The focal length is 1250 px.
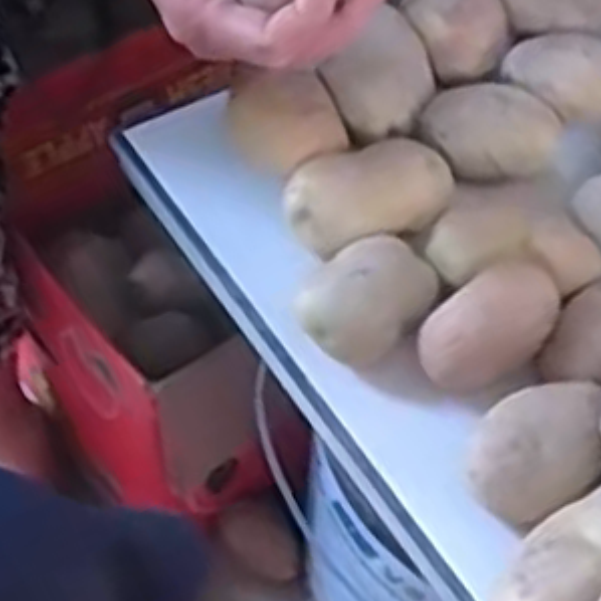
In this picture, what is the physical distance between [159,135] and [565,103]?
0.697ft

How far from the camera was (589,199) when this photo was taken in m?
0.62

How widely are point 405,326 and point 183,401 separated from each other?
252 millimetres

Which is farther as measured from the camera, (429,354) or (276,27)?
(429,354)

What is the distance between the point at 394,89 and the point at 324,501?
0.25 meters

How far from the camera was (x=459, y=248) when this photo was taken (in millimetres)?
586

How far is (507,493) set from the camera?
0.52 metres

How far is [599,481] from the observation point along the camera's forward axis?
0.52 metres

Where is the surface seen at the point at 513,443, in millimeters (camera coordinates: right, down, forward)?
(88, 59, 519)

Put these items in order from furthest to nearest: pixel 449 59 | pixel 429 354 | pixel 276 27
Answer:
pixel 449 59 > pixel 429 354 > pixel 276 27

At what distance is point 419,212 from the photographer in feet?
1.97

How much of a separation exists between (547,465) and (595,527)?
36mm

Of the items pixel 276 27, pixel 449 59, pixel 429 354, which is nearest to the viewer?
pixel 276 27

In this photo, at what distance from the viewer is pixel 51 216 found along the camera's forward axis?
37.11 inches

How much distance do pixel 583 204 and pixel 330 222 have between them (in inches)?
5.10

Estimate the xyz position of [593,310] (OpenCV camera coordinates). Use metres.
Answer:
(0.135, 0.005, 0.577)

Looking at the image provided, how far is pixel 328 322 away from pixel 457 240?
77 millimetres

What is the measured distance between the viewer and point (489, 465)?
519 mm

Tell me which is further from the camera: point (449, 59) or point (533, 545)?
point (449, 59)

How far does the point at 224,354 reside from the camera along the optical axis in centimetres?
76.6

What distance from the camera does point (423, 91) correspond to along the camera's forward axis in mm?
649

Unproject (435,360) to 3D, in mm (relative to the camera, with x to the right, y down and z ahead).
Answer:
(61, 27, 562)
